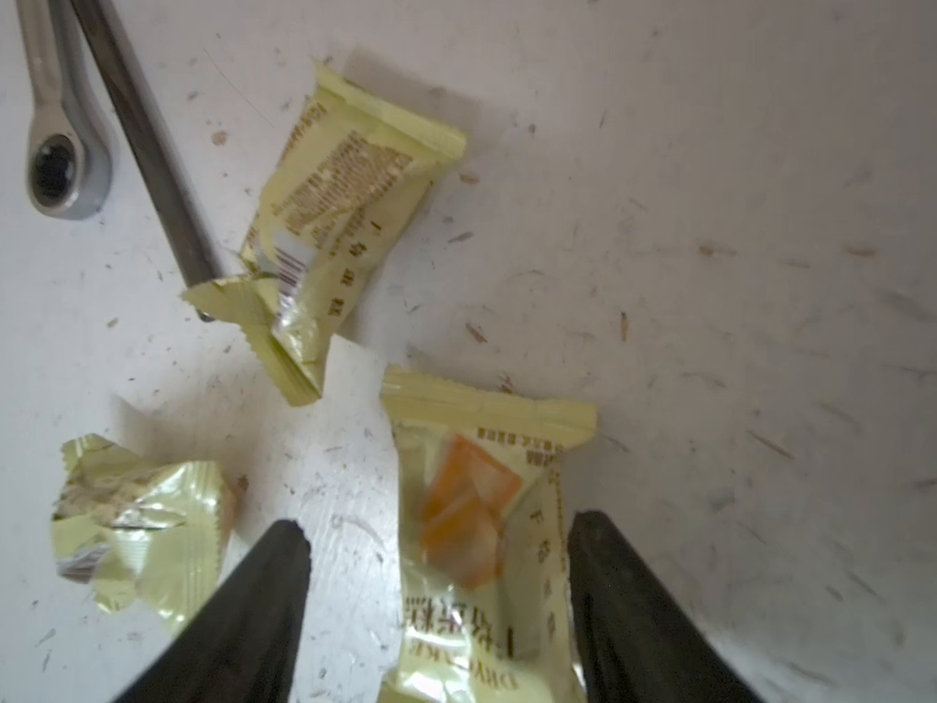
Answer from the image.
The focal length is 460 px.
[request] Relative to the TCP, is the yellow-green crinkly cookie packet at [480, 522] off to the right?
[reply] yes
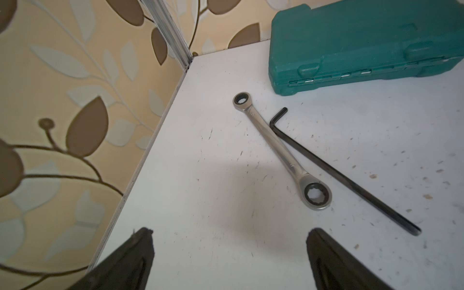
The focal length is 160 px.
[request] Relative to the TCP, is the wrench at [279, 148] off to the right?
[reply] yes
